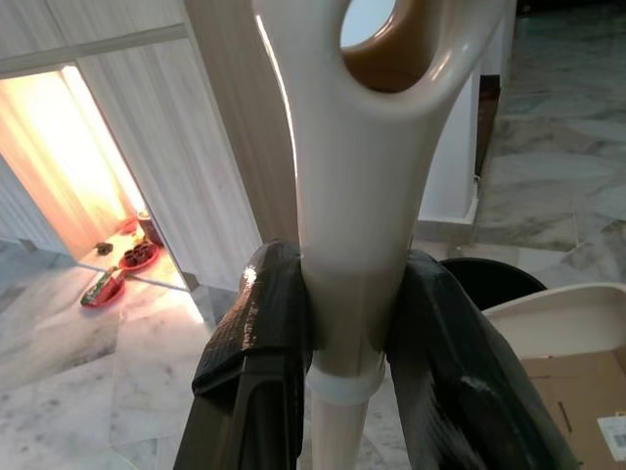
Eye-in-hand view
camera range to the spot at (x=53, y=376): 118 cm
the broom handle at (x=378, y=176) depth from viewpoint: 6 cm
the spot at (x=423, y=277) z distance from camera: 8 cm
